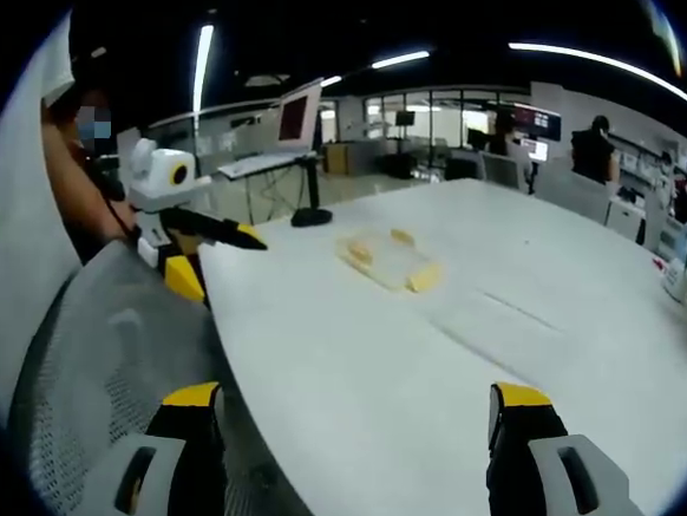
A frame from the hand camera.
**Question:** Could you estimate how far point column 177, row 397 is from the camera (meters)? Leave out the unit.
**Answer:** 0.077

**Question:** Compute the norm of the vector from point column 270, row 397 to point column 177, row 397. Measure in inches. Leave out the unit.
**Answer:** 5.7

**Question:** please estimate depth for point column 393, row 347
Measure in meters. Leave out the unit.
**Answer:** 0.251

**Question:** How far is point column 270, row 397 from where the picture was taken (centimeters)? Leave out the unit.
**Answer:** 20.3

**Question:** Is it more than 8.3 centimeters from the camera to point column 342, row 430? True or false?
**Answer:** true

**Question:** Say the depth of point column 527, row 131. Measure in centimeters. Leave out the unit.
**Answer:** 226.0

